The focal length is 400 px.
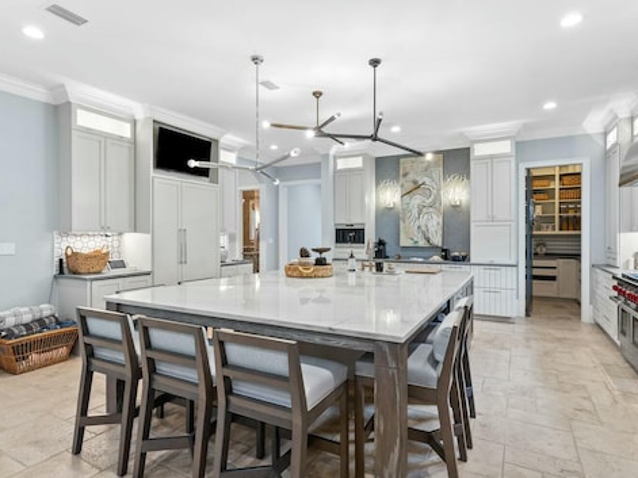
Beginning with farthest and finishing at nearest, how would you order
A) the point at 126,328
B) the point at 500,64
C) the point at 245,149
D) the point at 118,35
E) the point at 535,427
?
the point at 245,149, the point at 500,64, the point at 118,35, the point at 535,427, the point at 126,328

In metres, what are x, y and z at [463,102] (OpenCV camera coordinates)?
(1.65, -1.56, 4.61)

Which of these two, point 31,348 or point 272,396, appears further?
point 31,348

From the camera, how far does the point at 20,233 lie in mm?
3909

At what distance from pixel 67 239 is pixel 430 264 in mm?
4801

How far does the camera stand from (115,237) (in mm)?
4861

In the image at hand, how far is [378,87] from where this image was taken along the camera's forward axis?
4120 millimetres

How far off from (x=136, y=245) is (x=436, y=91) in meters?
3.89

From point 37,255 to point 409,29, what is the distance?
4112mm

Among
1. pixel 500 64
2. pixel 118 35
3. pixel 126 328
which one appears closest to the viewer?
pixel 126 328

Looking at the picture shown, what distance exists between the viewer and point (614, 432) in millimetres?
2529

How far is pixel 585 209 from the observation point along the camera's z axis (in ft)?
18.5

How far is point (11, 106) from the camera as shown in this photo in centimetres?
386

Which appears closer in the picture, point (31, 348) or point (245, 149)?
point (31, 348)

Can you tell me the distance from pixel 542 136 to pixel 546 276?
121 inches

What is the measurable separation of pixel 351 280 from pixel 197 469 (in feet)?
6.18

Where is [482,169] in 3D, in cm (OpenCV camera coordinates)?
(241, -102, 595)

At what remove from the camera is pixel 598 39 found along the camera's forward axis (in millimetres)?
3172

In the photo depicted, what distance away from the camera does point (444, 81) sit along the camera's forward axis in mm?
3996

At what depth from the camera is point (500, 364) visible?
12.6ft

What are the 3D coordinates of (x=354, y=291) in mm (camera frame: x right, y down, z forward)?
(235, 359, 2703)

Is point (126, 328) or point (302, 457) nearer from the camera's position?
point (302, 457)

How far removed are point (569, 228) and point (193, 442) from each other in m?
7.79
